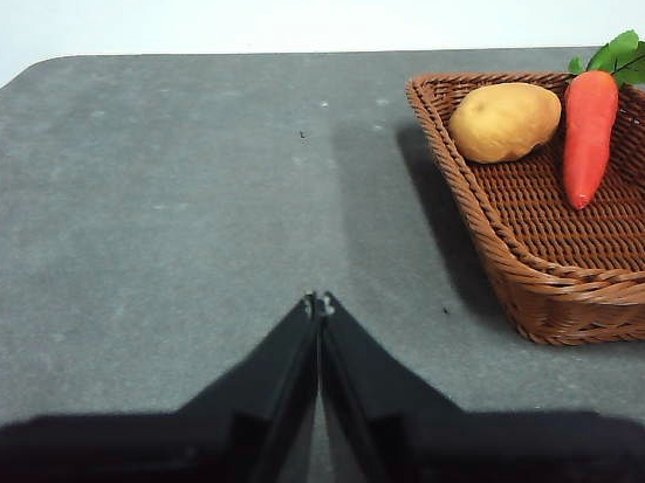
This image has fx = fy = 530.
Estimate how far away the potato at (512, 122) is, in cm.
41.6
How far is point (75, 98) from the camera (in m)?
0.59
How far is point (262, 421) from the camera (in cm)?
7.0
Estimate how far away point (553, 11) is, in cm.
75.9
